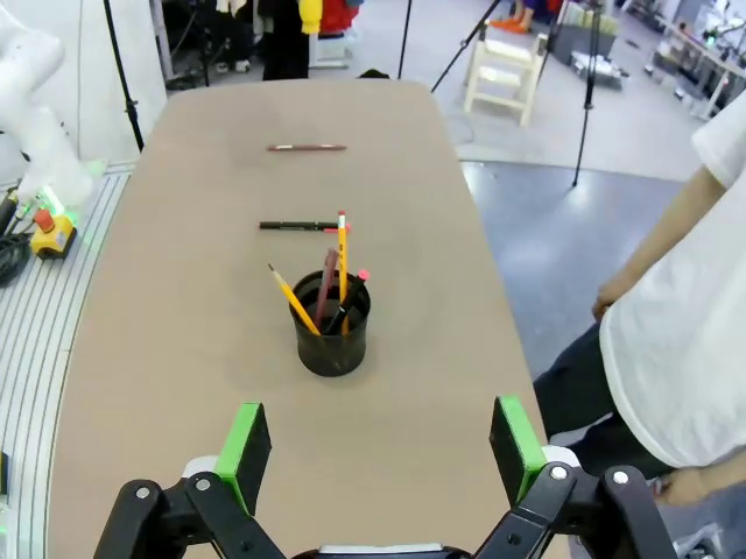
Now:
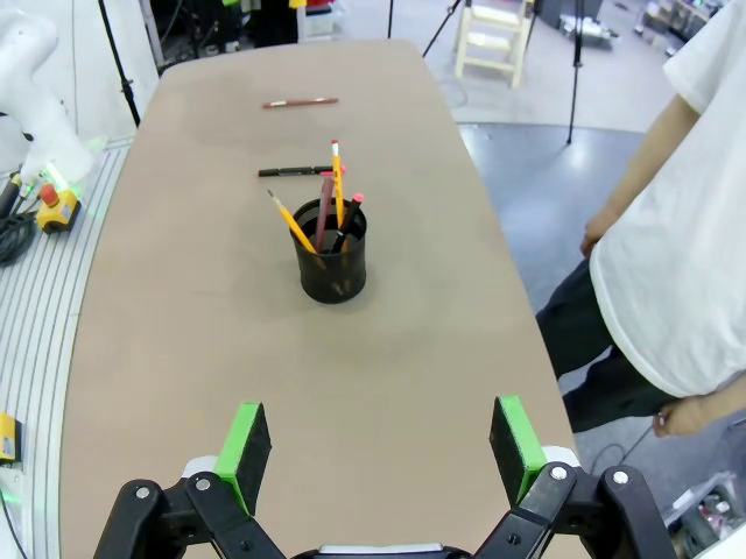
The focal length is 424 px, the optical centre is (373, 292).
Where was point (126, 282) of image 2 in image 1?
[118, 332]
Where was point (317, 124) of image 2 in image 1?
[323, 172]
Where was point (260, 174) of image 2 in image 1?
[261, 225]
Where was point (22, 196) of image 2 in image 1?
[18, 216]
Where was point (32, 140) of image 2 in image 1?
[29, 161]
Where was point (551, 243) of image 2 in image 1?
[551, 289]
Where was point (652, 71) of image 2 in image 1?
[660, 112]
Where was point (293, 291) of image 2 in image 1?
[289, 360]
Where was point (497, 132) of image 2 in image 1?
[502, 171]
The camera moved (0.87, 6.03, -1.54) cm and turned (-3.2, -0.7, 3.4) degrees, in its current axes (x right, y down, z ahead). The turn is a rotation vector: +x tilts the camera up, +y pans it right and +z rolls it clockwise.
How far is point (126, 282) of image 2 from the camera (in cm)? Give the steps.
In image 1: (118, 332)
Lens distortion: too large to triangulate
Depth ≈ 51.7 cm
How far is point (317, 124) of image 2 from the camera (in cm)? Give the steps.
In image 1: (323, 172)
Lens distortion: too large to triangulate
Depth ≈ 70.0 cm
